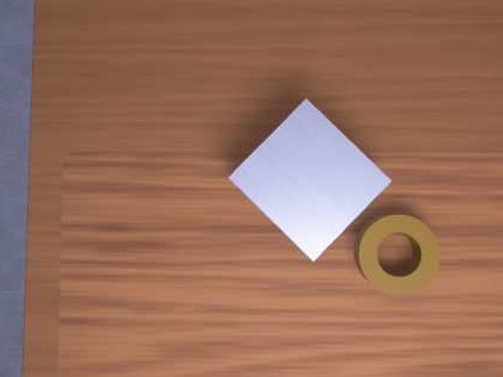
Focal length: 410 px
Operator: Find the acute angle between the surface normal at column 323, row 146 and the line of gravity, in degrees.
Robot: ~0°.
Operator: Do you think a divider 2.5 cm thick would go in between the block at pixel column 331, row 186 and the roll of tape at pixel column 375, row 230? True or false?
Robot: False.
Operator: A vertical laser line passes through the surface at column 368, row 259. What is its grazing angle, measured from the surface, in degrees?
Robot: ~90°.
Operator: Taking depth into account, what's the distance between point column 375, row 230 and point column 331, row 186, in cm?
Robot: ~5.4 cm.
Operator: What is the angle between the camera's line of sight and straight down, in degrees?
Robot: ~4°.
